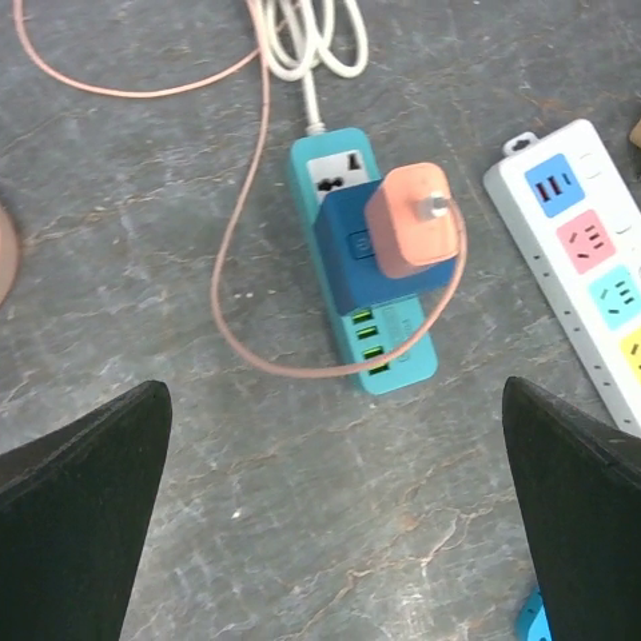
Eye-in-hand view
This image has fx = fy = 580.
Reading the photo as a north-up map, which of the dark blue adapter block seen at (x=362, y=287) or the teal power strip would you reach first when walking in from its northern edge?

The teal power strip.

If you crop this photo from the top edge downward, is the dark blue adapter block seen at (x=362, y=287) the last of the two to be cut away, compared with the teal power strip?

Yes.

